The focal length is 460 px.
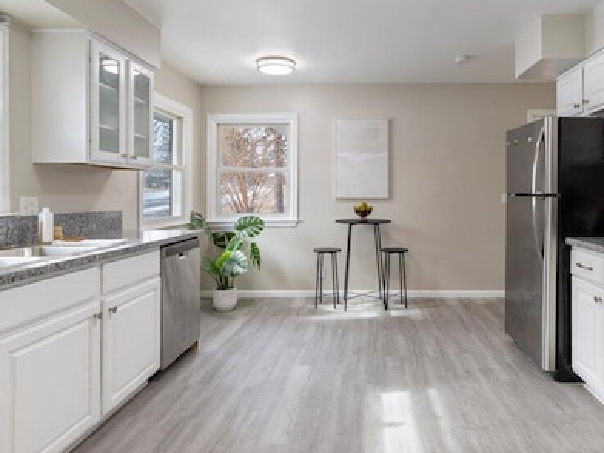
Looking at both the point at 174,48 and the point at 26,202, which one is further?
the point at 174,48

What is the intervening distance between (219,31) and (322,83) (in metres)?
1.81

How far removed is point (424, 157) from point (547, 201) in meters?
2.44

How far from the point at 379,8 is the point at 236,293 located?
3167mm

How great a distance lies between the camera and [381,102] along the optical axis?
509cm

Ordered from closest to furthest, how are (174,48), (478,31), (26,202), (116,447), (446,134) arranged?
1. (116,447)
2. (26,202)
3. (478,31)
4. (174,48)
5. (446,134)

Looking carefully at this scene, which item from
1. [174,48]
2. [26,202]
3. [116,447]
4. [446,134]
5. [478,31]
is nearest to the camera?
[116,447]

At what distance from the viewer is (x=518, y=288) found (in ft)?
10.4

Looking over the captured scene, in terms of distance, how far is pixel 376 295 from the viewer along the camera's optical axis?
5.18 meters

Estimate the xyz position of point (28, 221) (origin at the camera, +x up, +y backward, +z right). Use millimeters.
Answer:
(42, -2789, -1504)

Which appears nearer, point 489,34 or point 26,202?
point 26,202

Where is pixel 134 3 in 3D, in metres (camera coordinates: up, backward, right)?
(1.51, -3.17, -1.11)

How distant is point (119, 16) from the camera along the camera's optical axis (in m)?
3.08

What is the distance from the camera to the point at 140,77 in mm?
3435

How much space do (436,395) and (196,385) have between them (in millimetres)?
1470

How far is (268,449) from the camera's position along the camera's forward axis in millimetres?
2248

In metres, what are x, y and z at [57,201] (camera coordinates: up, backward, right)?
(0.17, -3.08, -1.50)

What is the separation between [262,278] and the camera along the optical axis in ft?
17.8

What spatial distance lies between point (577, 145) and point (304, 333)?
258 centimetres

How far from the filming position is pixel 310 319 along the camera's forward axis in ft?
14.5

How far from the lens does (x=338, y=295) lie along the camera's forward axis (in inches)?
201

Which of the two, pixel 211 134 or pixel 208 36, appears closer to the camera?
pixel 208 36

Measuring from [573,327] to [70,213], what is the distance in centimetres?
327
